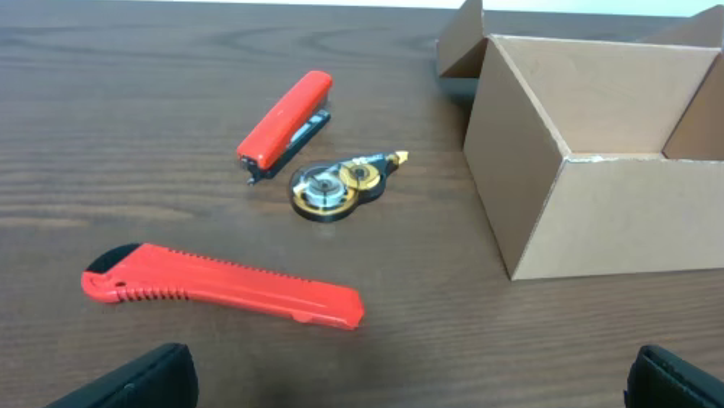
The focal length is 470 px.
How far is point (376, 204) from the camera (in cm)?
32.9
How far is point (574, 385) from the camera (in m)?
0.247
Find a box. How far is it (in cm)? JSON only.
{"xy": [653, 167], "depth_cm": 23.8}
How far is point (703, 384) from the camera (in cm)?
7.5
